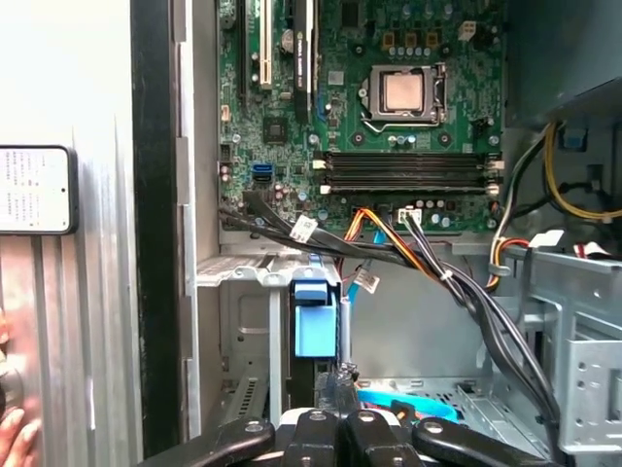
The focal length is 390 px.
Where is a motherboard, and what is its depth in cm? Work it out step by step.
Position in the image: (360, 102)
Endpoints: (220, 116), (501, 116)
Apparent size = 501 - 220 = 281 px
Physical size ~ 24.3 cm
Distance from the camera = focal length * physical size / apparent size = 390 * 24.3 / 281 = 33.7 cm
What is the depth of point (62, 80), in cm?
34.2
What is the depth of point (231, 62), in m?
0.326
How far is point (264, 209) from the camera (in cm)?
27.8
